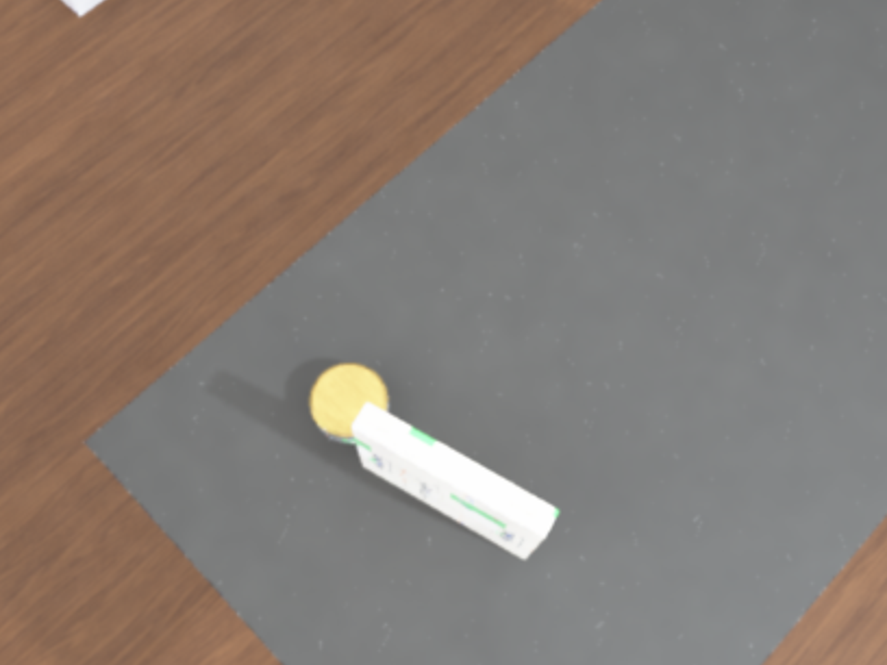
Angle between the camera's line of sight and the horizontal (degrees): 68°
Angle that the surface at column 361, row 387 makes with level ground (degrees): 0°
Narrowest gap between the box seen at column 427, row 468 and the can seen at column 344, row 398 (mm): 10 millimetres
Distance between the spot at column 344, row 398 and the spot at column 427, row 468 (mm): 187 millimetres
